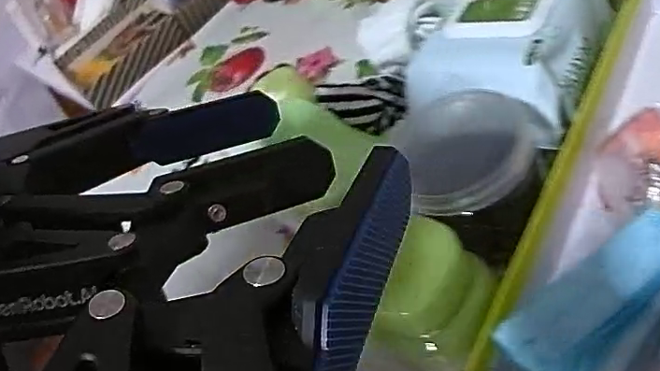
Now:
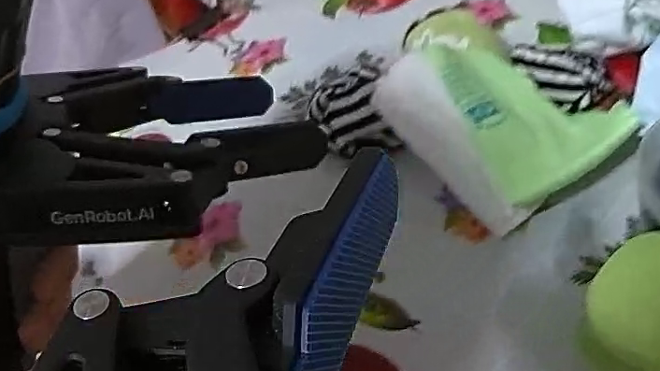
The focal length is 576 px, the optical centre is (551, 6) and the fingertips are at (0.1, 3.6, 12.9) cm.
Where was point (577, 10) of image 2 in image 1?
[372, 42]
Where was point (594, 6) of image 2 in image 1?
[384, 34]
